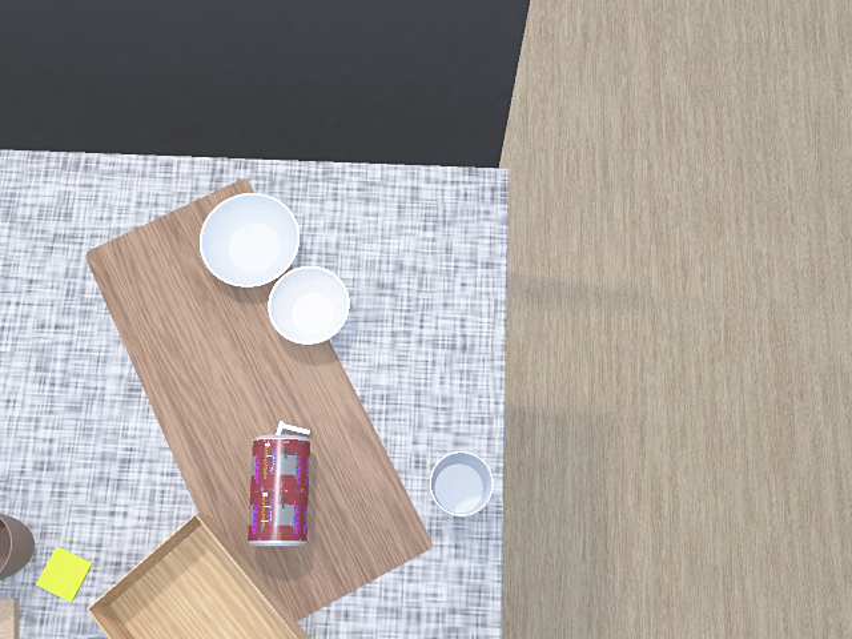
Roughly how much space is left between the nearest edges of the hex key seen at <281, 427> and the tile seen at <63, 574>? 253 mm
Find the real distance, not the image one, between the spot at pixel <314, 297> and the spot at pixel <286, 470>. 229 mm
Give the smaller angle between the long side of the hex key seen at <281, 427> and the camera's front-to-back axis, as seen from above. 76°
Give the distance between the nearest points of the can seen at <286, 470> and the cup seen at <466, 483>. 140 mm
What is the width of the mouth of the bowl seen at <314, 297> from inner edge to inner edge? 92 mm
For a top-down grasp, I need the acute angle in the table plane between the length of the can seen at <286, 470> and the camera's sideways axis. 90°
